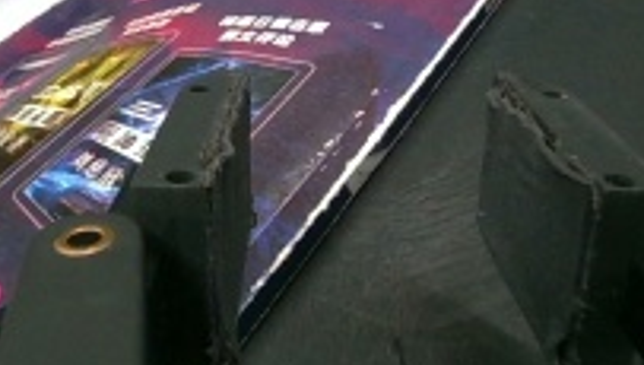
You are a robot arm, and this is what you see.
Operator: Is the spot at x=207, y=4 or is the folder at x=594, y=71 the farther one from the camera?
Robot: The spot at x=207, y=4
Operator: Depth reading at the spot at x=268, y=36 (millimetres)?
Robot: 176 millimetres
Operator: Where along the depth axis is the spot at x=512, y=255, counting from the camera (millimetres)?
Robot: 95 millimetres
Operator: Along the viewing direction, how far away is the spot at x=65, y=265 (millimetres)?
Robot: 69 millimetres
